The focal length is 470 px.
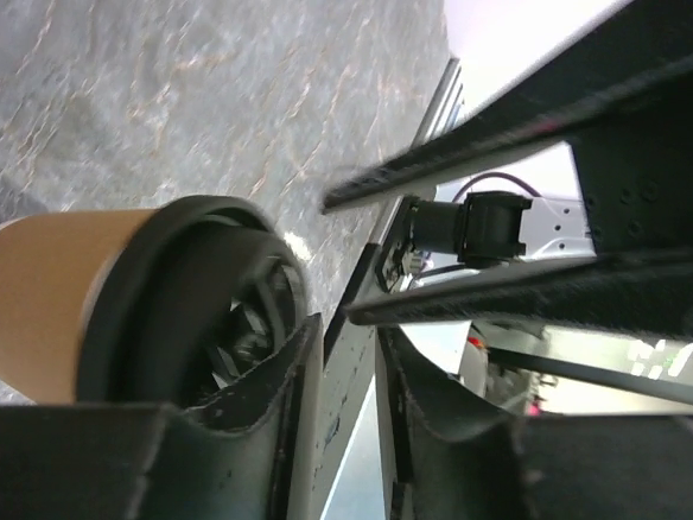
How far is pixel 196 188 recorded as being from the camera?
254 millimetres

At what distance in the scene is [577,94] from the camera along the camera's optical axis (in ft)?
0.286

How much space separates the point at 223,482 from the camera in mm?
49

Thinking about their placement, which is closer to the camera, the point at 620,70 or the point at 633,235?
the point at 620,70

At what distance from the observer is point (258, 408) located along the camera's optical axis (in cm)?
7.6

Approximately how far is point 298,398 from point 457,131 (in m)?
0.065

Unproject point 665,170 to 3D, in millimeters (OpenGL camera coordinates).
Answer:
(74, 21, -107)

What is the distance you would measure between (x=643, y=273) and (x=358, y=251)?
378mm

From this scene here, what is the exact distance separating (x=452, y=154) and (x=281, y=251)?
0.062m

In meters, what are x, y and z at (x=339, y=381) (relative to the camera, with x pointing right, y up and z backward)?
(-0.006, -0.119, -0.456)

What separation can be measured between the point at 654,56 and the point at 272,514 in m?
0.097

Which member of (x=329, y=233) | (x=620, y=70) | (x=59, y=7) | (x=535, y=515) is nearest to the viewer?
(x=535, y=515)

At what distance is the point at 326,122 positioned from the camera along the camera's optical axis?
14.66 inches

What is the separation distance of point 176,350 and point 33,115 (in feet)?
0.412

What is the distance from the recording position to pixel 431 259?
63.0cm

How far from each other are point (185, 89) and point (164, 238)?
149mm

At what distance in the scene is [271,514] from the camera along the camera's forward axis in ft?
0.218

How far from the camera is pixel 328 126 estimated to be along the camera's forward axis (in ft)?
1.231

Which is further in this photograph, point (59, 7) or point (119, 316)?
point (59, 7)

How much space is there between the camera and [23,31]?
168mm

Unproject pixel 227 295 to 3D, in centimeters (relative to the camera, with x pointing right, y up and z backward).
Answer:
(-3.0, -0.9, -11.9)

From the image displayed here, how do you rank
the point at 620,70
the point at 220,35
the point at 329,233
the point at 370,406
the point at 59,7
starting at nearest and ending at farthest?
the point at 620,70
the point at 59,7
the point at 220,35
the point at 329,233
the point at 370,406

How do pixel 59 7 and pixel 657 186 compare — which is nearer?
pixel 657 186
